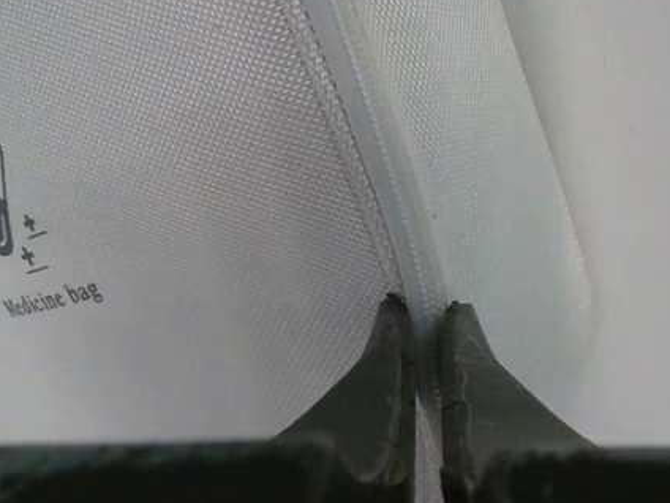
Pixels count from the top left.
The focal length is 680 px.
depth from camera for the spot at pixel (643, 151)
18.4 centimetres

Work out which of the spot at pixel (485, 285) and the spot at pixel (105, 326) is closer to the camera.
the spot at pixel (485, 285)

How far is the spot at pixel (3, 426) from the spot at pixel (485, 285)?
21.2 centimetres

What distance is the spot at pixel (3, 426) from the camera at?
28.6 centimetres

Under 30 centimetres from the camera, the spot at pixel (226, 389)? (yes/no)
yes

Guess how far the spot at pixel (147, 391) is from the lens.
21.5 centimetres

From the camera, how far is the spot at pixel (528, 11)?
19.1 centimetres

